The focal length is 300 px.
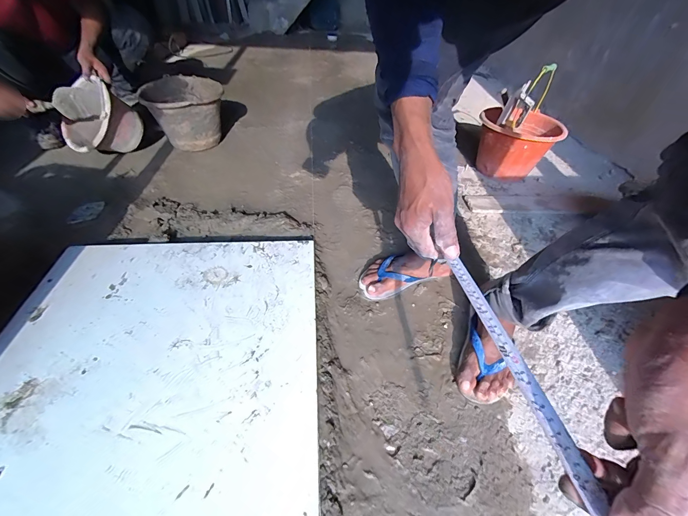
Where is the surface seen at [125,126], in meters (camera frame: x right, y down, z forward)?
(-0.727, -0.437, 1.006)

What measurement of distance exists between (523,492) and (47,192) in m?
1.39

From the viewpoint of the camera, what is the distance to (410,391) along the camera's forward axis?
0.58m

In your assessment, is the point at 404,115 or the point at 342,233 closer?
the point at 404,115

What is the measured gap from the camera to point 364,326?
67.3 cm

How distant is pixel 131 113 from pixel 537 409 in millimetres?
1313

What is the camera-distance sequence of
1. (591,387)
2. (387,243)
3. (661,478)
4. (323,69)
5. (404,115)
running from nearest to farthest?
(661,478) → (404,115) → (591,387) → (387,243) → (323,69)

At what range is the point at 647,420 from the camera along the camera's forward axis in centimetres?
17.3

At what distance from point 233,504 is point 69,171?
1.15 metres

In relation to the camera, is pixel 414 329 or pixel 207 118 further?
pixel 207 118

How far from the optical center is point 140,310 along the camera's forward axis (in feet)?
2.07

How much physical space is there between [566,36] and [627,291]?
162.3 centimetres

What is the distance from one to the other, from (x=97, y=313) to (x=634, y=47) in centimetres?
192.1

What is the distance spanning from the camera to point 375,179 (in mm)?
1062

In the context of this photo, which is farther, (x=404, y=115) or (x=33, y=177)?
(x=33, y=177)

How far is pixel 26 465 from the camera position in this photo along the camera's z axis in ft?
1.45

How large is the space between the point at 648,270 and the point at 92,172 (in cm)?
139.6

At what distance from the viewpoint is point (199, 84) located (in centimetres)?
115.7

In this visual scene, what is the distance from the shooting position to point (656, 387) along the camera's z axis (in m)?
0.17

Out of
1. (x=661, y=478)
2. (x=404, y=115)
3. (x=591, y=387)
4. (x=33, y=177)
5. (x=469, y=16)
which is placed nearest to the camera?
(x=661, y=478)

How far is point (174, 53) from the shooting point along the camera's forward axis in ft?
6.16

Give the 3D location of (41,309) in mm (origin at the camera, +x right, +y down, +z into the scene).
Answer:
(-616, 105, 618)

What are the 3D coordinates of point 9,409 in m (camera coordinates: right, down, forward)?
(-0.539, 0.244, 0.488)
